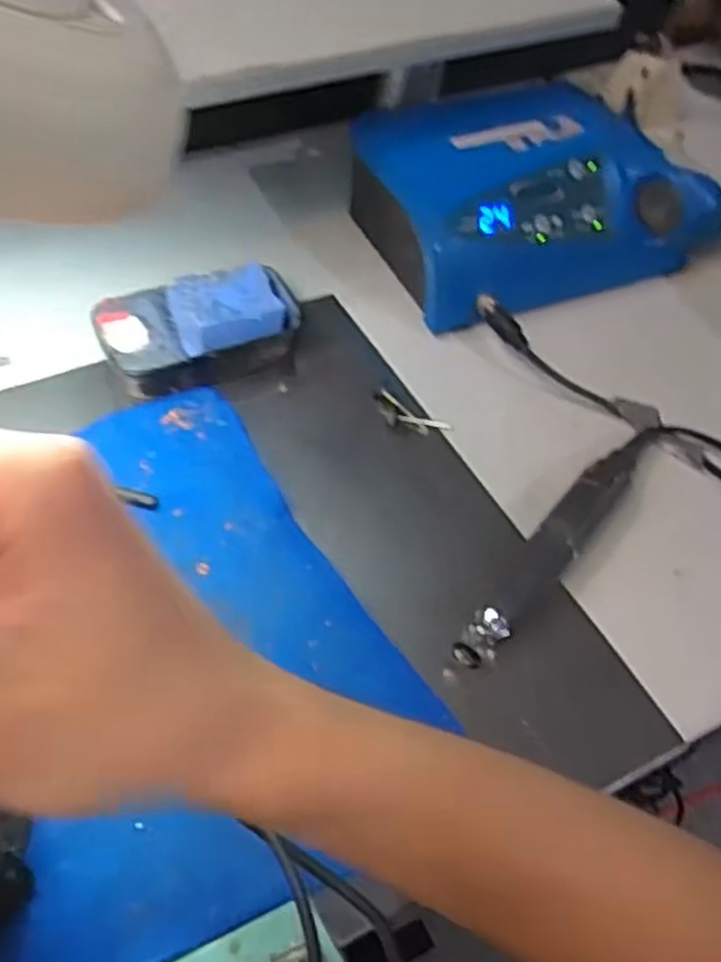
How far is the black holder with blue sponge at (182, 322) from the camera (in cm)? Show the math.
Edge pixels: (106, 357), (298, 302)
Physical size ≈ 13.3 cm
Size in pixels = √((298 - 106)² + (357 - 302)²) = 200 px
Focal length ≈ 780 px
Distance from the camera = focal length × physical size / size in pixels = 780 × 13.3 / 200 = 51.9 cm
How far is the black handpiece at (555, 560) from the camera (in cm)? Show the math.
Edge pixels: (642, 429), (463, 666)
Physical size ≈ 16.8 cm
Size in pixels = √((642 - 463)² + (666 - 429)²) = 297 px
Distance from the camera = focal length × physical size / size in pixels = 780 × 16.8 / 297 = 44.1 cm
